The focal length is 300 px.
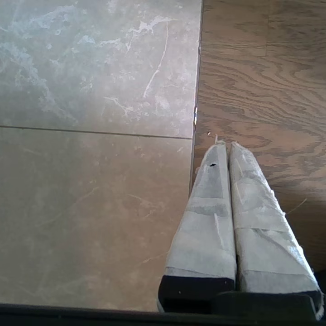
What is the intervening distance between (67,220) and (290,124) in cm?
49.4

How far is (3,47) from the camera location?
24.81 inches

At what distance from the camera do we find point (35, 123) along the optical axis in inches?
24.59

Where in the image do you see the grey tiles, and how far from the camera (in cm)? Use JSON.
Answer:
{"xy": [44, 135], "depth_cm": 62.2}

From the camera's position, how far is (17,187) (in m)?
0.638

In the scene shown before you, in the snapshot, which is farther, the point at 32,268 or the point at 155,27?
the point at 32,268

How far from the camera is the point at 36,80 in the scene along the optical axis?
62.1 cm

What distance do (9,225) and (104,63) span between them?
0.391 m

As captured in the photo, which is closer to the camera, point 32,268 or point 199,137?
point 199,137

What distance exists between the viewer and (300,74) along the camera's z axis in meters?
0.539

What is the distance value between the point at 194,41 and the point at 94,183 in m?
0.348

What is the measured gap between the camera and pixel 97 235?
24.07 inches

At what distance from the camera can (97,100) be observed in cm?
60.2

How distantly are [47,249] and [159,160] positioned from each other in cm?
30.2

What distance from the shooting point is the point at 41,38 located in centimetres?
61.6

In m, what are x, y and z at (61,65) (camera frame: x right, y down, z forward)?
(-0.200, -0.196, 0.612)

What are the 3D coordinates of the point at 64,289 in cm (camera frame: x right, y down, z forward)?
(-20.1, 26.4, 62.9)

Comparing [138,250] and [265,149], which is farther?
[138,250]
